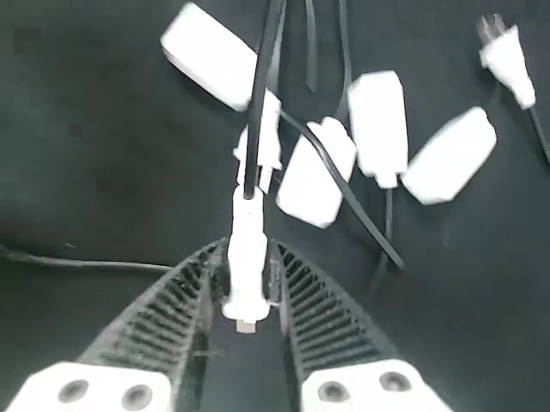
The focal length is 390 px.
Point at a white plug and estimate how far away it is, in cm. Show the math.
Position in the image: (501, 55)
Edge pixels: (488, 67), (524, 58)
Span in pixels = sqrt((524 - 488)^2 + (67 - 58)^2) = 37 px
Actual span ≈ 2.1 cm
Distance = focal length * actual span / span in pixels = 390 * 2.1 / 37 = 22.1 cm
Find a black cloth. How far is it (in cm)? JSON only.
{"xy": [119, 167], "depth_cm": 22.6}
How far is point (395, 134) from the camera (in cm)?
21.1
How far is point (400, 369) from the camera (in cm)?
7.8
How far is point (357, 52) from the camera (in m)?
0.240
